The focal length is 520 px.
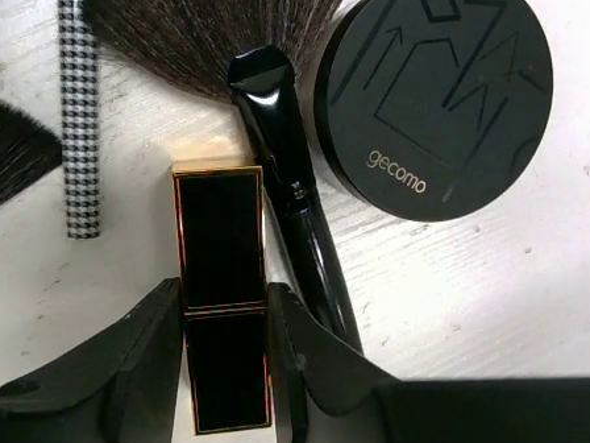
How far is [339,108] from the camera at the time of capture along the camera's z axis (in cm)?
12.4

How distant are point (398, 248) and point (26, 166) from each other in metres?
0.112

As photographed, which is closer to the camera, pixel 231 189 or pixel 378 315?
pixel 231 189

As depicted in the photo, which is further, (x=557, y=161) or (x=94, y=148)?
(x=557, y=161)

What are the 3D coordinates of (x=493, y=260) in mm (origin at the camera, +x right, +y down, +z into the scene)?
(66, 13, 177)

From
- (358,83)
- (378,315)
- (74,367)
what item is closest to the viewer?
(74,367)

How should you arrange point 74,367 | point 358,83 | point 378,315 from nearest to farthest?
point 74,367, point 358,83, point 378,315

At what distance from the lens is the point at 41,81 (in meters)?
0.129

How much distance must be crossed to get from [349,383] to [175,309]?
0.196ft

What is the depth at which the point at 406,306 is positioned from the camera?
0.565ft

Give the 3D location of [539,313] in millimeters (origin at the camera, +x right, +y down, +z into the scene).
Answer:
(86, 33, 187)

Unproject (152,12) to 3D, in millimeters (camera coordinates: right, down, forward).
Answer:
(-35, -50, 123)

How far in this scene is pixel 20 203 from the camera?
134 mm

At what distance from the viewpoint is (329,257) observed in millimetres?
152

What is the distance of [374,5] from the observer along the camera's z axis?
0.401 feet

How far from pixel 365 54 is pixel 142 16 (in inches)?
2.13

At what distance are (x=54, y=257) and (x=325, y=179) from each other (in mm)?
81

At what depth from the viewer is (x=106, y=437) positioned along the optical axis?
2.47 inches

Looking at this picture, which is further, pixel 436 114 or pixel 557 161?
pixel 557 161

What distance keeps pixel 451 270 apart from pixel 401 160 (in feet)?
0.193

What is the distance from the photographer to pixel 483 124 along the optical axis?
5.30 inches

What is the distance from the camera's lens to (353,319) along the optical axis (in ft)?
0.528
